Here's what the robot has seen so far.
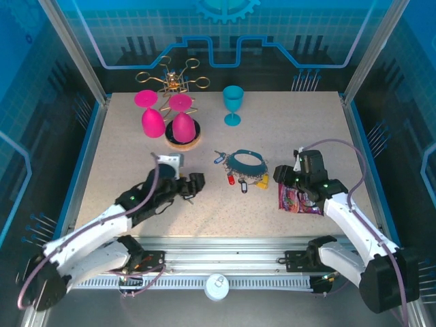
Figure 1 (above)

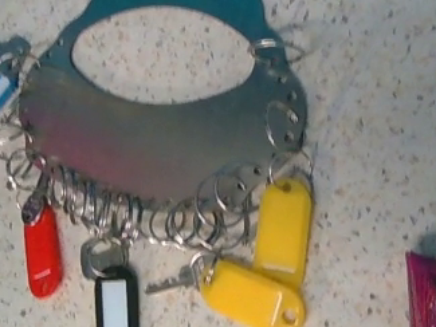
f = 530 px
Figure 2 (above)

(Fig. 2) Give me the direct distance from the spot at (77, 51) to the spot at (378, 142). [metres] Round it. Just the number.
0.18
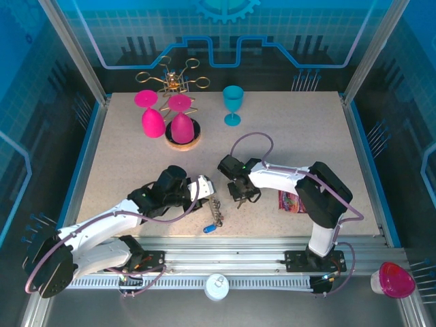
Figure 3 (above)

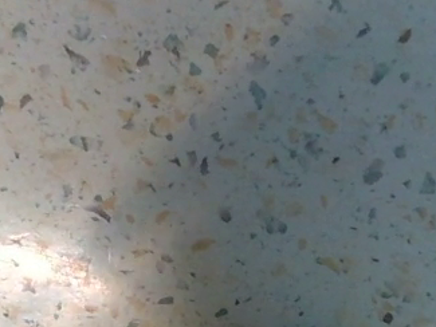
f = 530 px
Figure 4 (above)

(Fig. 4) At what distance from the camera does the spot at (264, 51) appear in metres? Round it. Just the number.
0.08
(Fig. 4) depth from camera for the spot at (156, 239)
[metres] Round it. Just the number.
0.09
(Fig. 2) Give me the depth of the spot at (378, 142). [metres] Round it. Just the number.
0.20
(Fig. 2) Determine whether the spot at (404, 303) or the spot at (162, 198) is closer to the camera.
spot at (404, 303)
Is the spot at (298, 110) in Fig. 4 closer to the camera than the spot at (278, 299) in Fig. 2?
Yes.
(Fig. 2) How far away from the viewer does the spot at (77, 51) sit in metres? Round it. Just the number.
0.29
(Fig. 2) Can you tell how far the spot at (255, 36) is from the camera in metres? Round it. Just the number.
0.24
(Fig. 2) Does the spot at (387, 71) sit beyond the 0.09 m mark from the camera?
Yes.
